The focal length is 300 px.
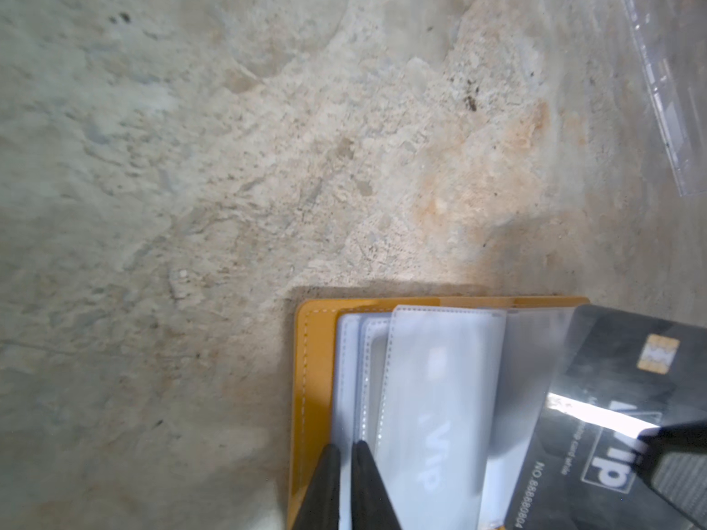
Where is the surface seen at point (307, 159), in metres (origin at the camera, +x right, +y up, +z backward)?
(-0.014, 0.029, -0.091)

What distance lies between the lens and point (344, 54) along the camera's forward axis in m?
0.095

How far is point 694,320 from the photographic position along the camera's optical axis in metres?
0.249

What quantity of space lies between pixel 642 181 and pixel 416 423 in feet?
0.667

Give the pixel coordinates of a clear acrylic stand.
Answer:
[702, 111]

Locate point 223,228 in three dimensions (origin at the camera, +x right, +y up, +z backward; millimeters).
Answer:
(-35, 9, -81)

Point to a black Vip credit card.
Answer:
(623, 370)

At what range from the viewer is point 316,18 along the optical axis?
0.297 feet

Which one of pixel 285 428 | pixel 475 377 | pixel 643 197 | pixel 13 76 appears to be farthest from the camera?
pixel 643 197

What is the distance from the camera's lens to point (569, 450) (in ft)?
0.359

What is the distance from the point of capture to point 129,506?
72mm

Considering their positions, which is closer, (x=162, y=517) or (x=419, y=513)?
(x=162, y=517)

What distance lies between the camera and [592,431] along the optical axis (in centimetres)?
10.7

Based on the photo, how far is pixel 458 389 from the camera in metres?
0.114

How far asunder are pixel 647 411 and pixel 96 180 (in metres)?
0.170

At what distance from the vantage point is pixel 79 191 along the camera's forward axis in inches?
2.62

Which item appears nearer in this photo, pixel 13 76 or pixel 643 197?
pixel 13 76

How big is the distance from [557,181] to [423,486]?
141 millimetres
